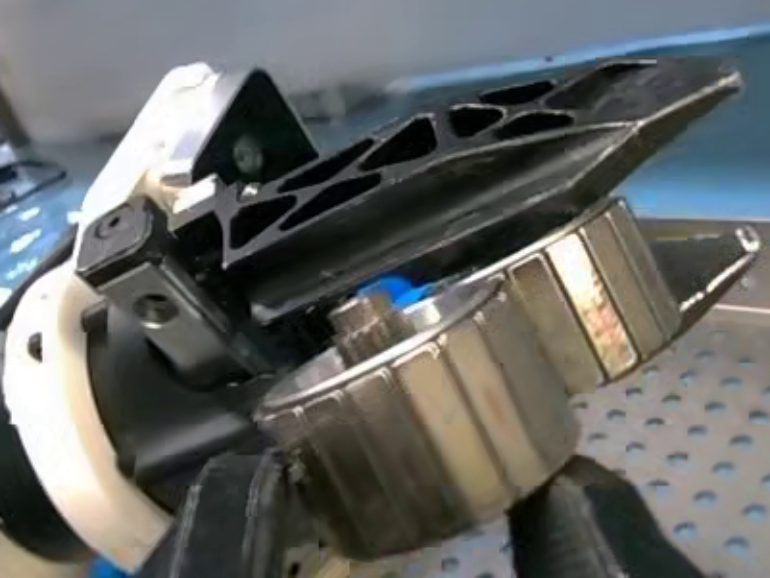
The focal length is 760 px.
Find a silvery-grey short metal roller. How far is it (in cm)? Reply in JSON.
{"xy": [431, 421], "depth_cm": 7.9}
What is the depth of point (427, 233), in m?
0.094
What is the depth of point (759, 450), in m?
0.239
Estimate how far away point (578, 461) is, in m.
0.084
